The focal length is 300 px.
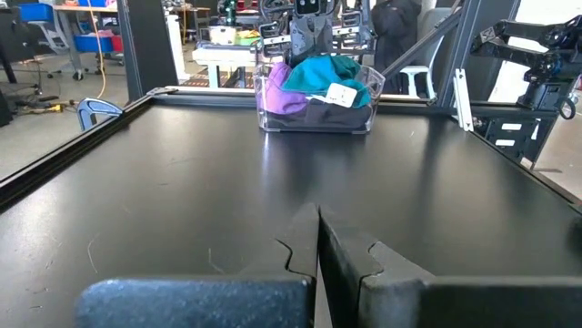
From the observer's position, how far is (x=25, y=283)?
260mm

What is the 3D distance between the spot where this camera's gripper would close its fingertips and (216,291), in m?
0.08

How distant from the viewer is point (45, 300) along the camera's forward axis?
246 mm

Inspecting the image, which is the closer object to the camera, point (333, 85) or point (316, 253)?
point (316, 253)

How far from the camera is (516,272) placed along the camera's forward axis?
28.6 cm

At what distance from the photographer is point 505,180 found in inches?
17.59

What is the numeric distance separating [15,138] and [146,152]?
3.50 metres

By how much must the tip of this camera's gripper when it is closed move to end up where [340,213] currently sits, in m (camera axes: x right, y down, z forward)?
(0.048, 0.039, 0.253)

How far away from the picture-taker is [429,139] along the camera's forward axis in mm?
584

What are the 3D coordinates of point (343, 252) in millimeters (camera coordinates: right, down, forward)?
(12, 21, 71)

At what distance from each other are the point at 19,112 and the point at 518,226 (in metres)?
4.90

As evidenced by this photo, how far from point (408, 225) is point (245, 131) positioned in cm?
37.1

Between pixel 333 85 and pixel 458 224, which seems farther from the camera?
pixel 333 85

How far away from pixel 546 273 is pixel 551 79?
0.58 meters

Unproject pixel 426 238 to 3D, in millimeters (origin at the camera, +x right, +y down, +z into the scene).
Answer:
(150, 80, 328)

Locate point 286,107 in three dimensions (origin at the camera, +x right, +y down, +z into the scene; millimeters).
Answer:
(-12, -114, 574)

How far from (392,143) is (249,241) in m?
0.36

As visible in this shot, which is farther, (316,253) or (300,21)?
(300,21)

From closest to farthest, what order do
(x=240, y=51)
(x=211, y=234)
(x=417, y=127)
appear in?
(x=211, y=234) < (x=417, y=127) < (x=240, y=51)

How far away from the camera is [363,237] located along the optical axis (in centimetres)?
7.7

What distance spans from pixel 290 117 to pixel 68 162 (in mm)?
381

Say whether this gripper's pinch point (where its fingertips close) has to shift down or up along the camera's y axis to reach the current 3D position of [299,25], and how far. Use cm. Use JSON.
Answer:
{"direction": "up", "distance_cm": 26.0}

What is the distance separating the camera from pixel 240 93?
2.602ft

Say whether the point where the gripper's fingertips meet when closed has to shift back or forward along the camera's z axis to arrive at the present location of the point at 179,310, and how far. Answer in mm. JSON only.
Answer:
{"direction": "back", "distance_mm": 74}

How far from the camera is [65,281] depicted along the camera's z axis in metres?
0.26

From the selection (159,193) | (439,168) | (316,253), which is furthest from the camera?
(439,168)

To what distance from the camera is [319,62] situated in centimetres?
55.2
